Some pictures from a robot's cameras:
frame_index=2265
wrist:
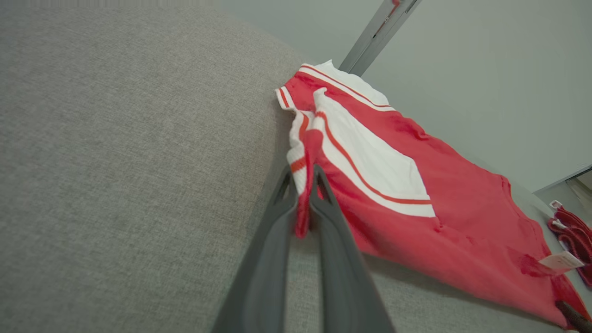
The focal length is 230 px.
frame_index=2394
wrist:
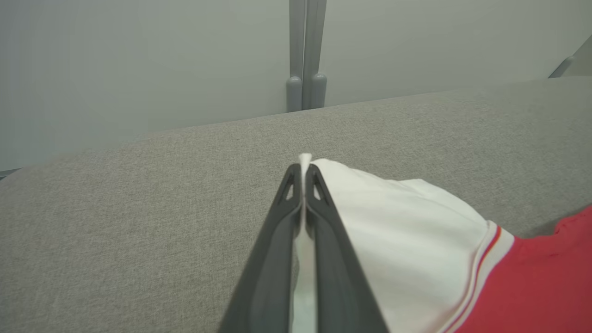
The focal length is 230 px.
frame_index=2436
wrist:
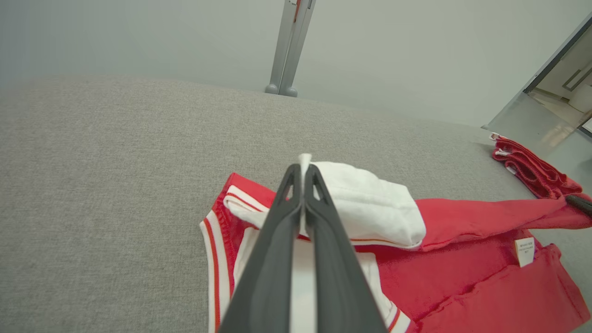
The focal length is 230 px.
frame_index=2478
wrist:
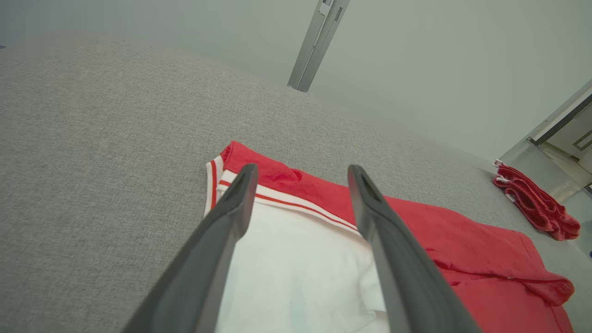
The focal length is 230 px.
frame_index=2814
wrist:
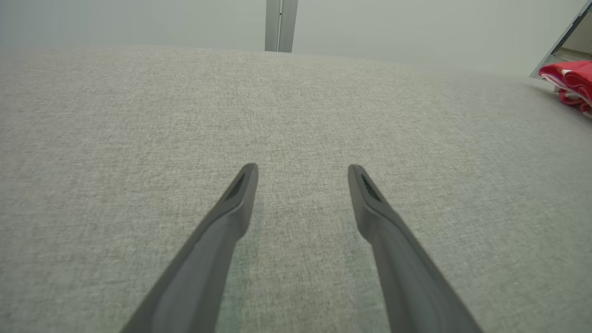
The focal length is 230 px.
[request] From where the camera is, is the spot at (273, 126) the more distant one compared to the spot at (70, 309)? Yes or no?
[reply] yes
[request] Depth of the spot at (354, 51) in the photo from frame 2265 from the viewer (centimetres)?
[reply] 63.0
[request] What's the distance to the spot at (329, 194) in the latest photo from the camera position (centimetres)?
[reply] 13.0
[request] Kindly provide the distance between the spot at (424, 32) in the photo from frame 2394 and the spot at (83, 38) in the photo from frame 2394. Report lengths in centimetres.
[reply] 70.0
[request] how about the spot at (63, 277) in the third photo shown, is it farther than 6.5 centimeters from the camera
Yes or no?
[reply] yes
